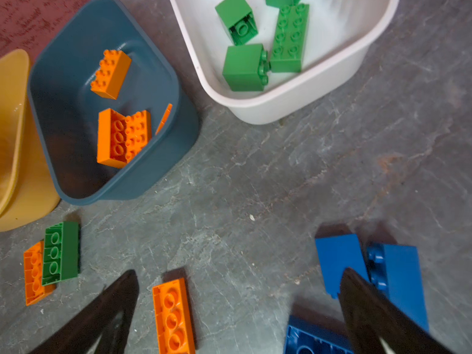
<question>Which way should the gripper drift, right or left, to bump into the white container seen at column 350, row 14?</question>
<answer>right</answer>
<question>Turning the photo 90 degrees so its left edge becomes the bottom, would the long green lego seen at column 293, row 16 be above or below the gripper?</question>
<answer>above</answer>
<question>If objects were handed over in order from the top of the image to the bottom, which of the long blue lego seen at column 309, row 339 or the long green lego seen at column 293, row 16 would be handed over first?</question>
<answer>the long green lego</answer>
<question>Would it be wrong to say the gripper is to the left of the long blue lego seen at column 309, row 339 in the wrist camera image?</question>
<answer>no</answer>
